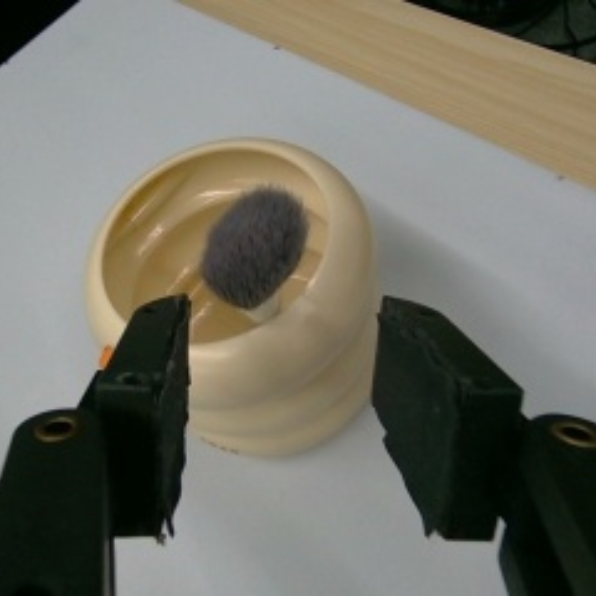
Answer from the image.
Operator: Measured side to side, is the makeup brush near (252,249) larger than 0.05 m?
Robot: No
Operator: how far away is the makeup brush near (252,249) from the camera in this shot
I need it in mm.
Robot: 114 mm
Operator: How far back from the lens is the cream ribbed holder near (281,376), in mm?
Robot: 163 mm
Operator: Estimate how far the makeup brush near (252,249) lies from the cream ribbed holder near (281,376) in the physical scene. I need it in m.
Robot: 0.061 m
